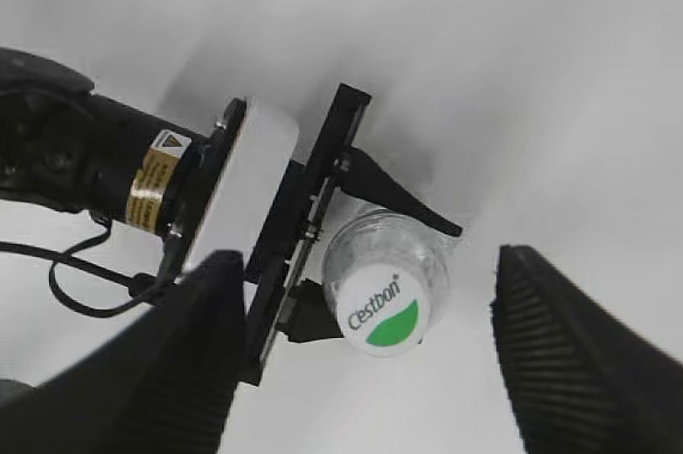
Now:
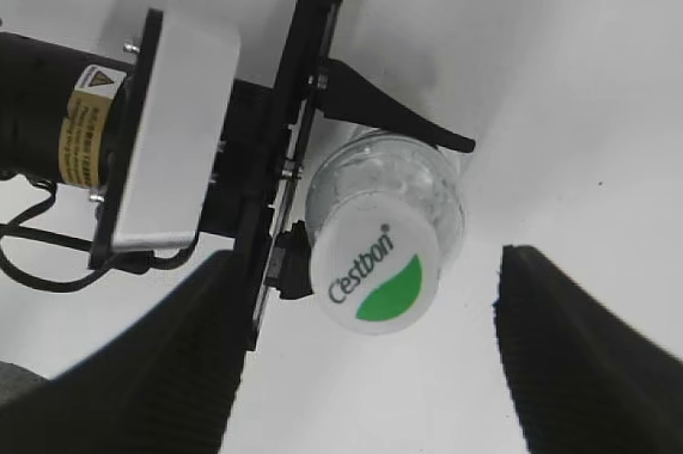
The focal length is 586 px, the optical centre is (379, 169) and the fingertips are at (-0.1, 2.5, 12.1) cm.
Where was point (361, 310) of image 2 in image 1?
[371, 336]
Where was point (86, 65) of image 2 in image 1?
[161, 129]
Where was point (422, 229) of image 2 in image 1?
[421, 283]
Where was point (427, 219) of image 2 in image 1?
[424, 277]
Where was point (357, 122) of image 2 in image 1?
[370, 201]
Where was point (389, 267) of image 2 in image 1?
[395, 305]
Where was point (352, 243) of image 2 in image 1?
[369, 285]
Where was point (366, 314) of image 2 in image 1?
[374, 340]
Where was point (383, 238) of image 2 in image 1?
[393, 284]
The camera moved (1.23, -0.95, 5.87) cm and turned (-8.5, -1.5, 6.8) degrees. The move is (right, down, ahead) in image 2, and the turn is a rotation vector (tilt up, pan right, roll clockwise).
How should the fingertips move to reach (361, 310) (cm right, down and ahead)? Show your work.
Same point in image 1: (371, 336)
Lens distortion: small
Without the rotation = (371, 336) rotated by (8.5, 1.5, -6.8) degrees = (401, 244)
Parallax in y = 244 - 310 = -66 px
Pixels from centre = 244 - 169 = 75 px
Depth = (focal length * move down - pixels from centre * move ahead) / parallax = (586 * (-0.95) - 75 * 5.87) / (-66) = (-556.7 - 440.25) / (-66) = -996.95 / (-66) = 15.1 cm
Right of the camera = (x - centre x) * depth / focal length = (361 - 379) * 15.1 / 586 = -0.5 cm
Down from the camera = (y - centre y) * depth / focal length = (310 - 169) * 15.1 / 586 = 3.6 cm
Offset = (right, down, depth) - fingertips = (-0.5, 3.6, 15.1) - (-0.1, 2.5, 12.1) = (-0.4, 1.1, 3.0) cm
Would the fingertips close on that exact spot? no
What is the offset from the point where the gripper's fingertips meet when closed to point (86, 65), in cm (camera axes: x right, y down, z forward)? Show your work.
Same point in image 1: (161, 129)
Lens distortion: small
Without the rotation = (161, 129) rotated by (8.5, 1.5, -6.8) degrees = (166, 67)
Parallax in x = 166 - 86 = 80 px
Pixels from centre = 166 - 379 = -213 px
Depth = (focal length * move right - pixels from centre * move ahead) / parallax = (586 * 1.23 - (-213) * 5.87) / 80 = (720.78 - (-1250.31)) / 80 = 1971.09 / 80 = 24.6 cm
Right of the camera = (x - centre x) * depth / focal length = (86 - 379) * 24.6 / 586 = -12.3 cm
Down from the camera = (y - centre y) * depth / focal length = (65 - 169) * 24.6 / 586 = -4.4 cm
Offset = (right, down, depth) - fingertips = (-12.3, -4.4, 24.6) - (-0.1, 2.5, 12.1) = (-12.2, -6.9, 12.5) cm
Would the fingertips close on that exact spot? no
